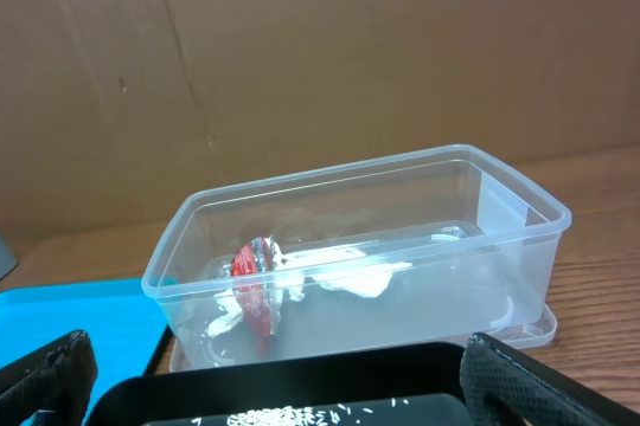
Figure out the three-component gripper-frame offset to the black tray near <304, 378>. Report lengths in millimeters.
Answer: right by 19, down by 155, forward by 132
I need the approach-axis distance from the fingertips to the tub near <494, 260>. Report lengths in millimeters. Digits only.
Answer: 154
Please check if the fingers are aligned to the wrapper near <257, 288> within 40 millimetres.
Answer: No
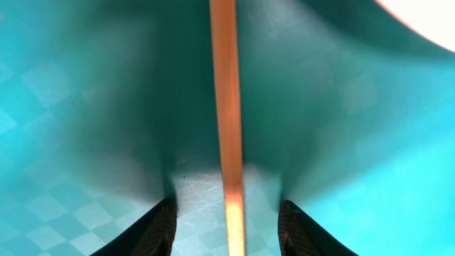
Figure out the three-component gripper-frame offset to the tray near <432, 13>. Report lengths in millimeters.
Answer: right by 64, up by 73, forward by 8
